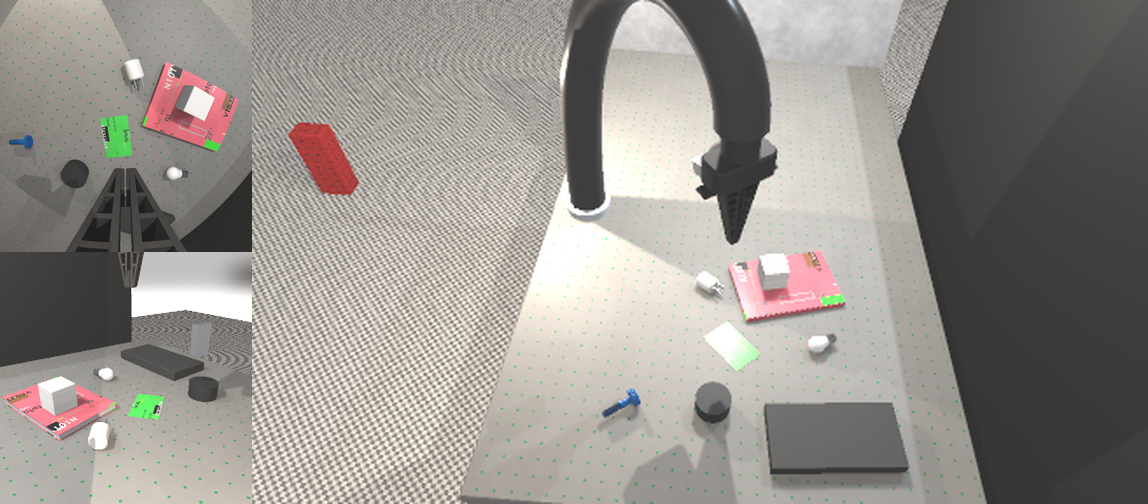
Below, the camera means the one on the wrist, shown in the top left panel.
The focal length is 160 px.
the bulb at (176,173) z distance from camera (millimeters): 320
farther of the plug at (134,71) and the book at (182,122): book
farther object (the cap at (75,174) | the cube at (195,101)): cap
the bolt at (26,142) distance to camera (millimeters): 293
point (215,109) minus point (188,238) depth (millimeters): -222
